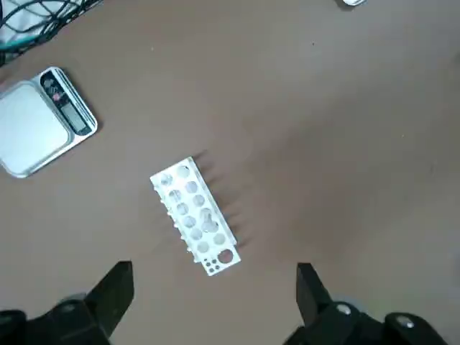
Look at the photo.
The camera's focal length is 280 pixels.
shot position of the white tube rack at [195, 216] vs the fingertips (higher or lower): Higher.
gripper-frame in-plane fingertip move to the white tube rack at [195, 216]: Left 65 mm, down 70 mm.
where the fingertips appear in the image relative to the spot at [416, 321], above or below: Above.
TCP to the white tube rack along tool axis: 358 mm.
